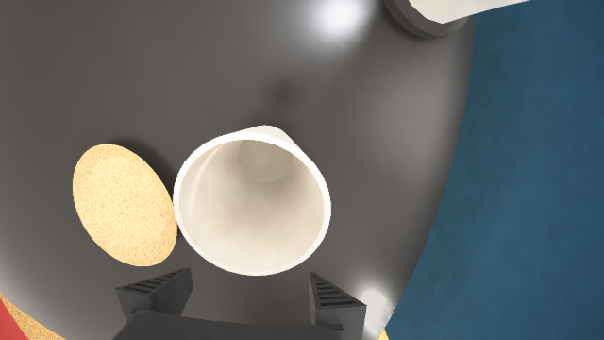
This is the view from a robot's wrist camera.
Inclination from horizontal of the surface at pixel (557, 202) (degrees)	90°
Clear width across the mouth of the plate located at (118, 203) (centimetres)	13.6cm
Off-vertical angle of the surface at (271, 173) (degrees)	90°
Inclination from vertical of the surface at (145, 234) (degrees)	90°
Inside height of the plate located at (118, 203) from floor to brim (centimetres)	1.2cm
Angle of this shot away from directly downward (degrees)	18°
